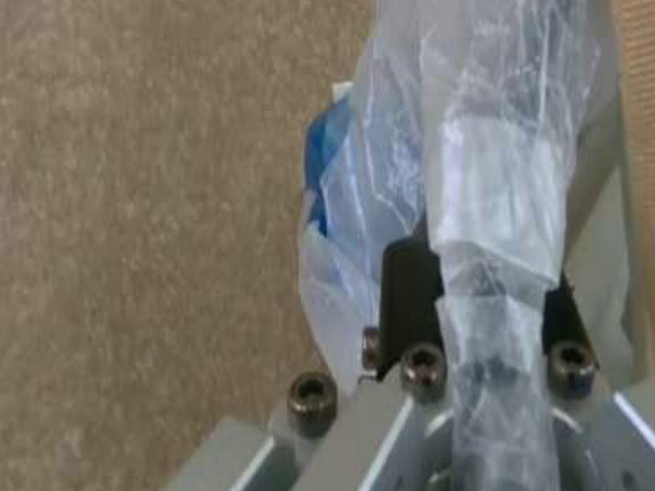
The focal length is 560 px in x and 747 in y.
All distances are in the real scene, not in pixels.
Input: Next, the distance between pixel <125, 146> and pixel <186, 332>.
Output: approximately 98 millimetres
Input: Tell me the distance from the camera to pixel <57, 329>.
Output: approximately 340 millimetres
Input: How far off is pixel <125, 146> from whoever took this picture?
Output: approximately 368 millimetres
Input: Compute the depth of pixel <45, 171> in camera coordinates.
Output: approximately 359 millimetres
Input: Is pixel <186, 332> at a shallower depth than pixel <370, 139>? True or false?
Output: false
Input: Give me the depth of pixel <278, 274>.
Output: approximately 358 millimetres
